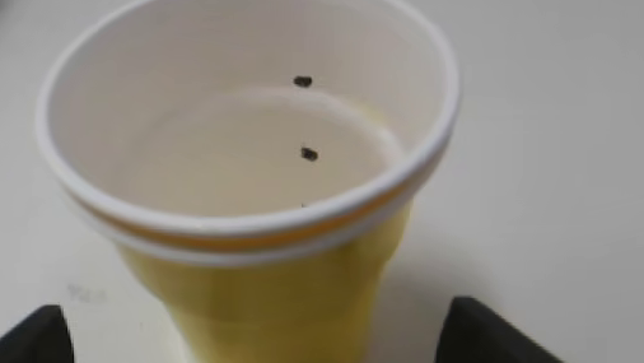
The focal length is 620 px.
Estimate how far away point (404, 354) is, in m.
0.161
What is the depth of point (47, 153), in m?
0.098
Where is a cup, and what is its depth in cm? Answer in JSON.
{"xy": [248, 126], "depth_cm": 13.9}
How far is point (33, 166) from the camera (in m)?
0.218
